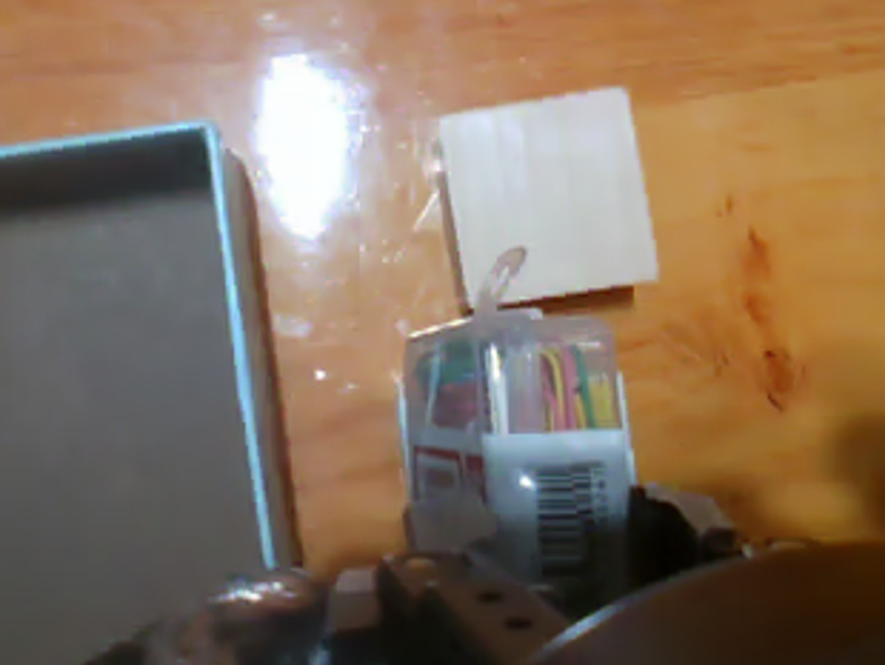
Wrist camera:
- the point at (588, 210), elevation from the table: 43 mm
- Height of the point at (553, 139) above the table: 44 mm
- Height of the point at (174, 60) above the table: 0 mm
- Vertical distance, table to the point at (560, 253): 42 mm
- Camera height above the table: 363 mm
